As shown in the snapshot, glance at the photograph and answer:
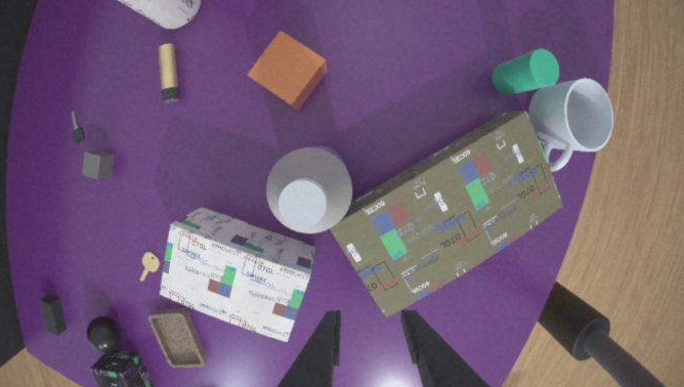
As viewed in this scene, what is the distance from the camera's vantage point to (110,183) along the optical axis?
0.370 metres

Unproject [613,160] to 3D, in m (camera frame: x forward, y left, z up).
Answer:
(1.207, -1.303, 0.175)

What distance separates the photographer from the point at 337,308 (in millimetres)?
402

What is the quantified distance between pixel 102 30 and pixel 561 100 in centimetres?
58.5

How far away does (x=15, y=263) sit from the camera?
387 millimetres

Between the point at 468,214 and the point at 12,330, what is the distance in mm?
868

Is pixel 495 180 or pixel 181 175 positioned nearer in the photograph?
pixel 495 180

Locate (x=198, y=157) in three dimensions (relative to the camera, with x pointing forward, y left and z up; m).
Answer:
(0.369, 0.172, 0.045)

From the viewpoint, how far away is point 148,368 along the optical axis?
0.418 metres

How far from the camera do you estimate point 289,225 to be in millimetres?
255

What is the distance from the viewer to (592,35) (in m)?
0.348

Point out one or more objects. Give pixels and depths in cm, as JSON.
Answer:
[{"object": "block", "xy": [289, 70], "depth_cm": 30.3}, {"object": "box", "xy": [237, 271], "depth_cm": 30.1}, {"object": "cylinder", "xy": [526, 73], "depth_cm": 28.3}, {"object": "battery", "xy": [168, 73], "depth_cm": 33.2}, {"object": "mug", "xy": [582, 118], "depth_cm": 35.1}, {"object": "bottle", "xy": [306, 194], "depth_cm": 20.4}]

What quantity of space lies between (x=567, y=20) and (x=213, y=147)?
0.506 meters

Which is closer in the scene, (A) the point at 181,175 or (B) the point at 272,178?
(B) the point at 272,178

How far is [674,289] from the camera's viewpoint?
135.1 cm

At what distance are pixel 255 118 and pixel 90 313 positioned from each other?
41.7cm

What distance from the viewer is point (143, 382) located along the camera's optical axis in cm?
39.9
